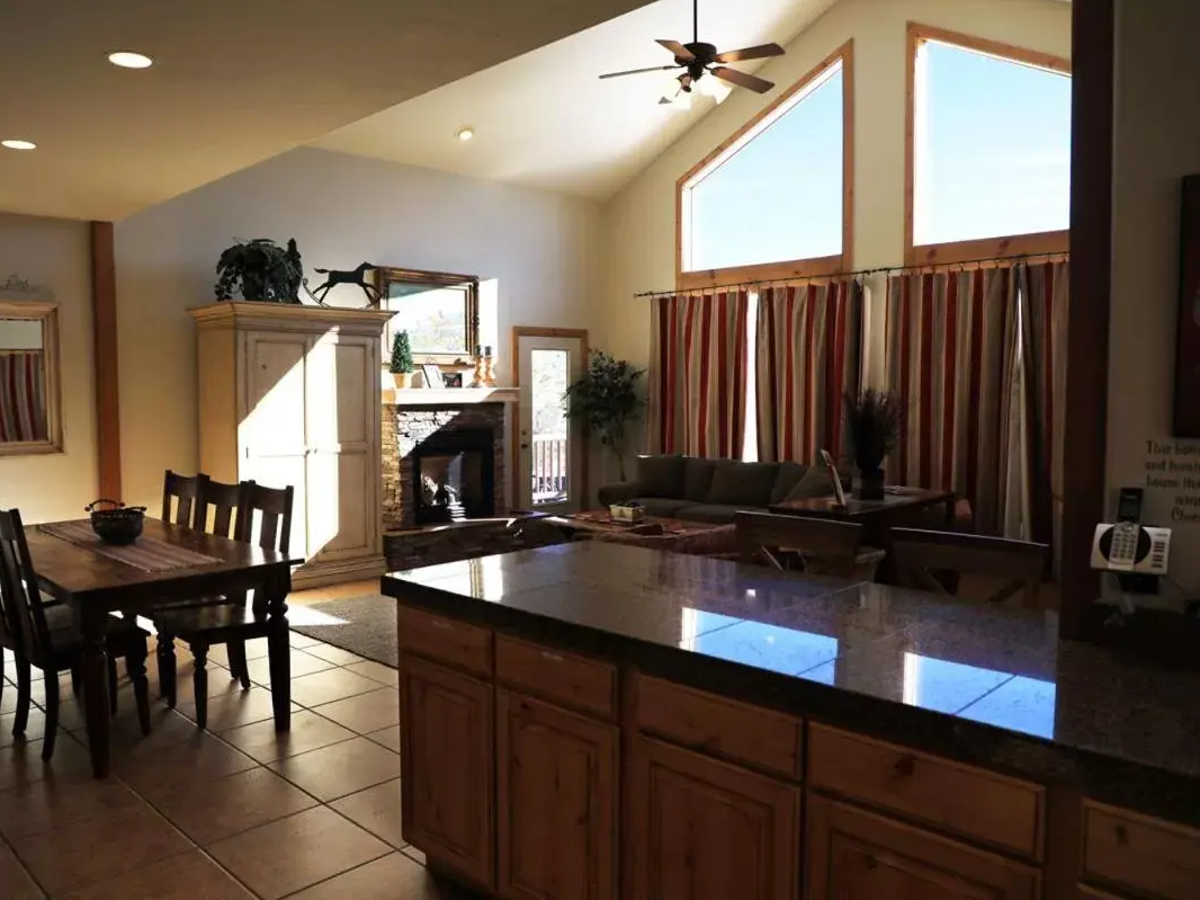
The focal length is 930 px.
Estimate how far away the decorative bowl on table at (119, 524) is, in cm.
415.2
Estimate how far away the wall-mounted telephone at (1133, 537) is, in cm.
186.5
